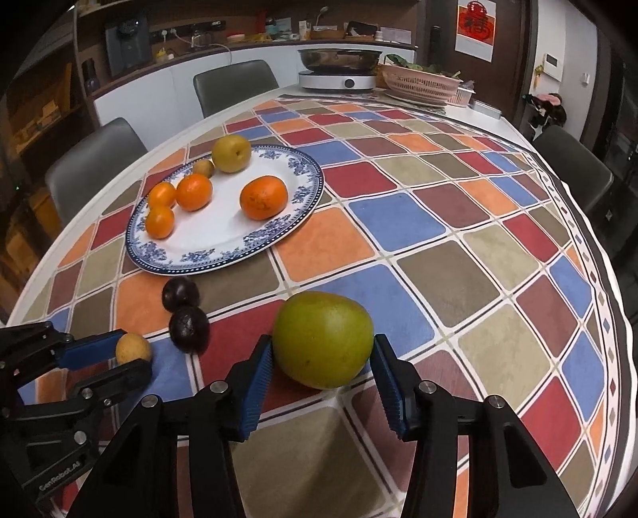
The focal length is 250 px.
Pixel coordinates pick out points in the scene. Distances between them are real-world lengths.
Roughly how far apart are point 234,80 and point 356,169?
0.814 m

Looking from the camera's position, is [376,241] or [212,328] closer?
[212,328]

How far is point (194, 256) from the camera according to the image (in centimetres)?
17.5

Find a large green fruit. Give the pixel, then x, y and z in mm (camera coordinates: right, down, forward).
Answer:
[323,327], at (0, 21, 98)

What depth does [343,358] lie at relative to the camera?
97 millimetres

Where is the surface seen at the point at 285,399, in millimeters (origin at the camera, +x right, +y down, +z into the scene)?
(-21, 69, 121)

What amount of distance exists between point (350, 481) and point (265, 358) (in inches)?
3.16

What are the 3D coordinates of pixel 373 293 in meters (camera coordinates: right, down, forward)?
(0.034, 0.013, 0.164)

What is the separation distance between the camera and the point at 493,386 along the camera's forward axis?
0.117 metres

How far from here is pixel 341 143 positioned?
31.8 cm

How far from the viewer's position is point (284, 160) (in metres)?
0.266

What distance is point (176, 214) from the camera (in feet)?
0.731

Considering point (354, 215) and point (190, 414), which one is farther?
point (354, 215)

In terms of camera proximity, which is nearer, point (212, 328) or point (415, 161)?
point (212, 328)

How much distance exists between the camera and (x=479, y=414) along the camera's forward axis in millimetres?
63

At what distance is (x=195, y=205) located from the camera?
21.4 cm

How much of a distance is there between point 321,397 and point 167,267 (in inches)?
5.83

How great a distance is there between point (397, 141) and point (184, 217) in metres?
0.315
